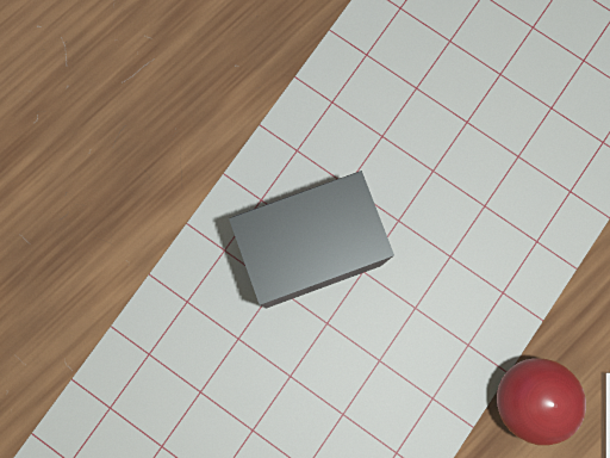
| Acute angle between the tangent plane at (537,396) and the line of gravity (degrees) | 66° |
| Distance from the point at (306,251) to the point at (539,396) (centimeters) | 17.4 centimeters |
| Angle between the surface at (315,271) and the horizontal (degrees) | 0° |
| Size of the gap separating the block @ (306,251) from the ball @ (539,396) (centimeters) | 11.0 centimeters |
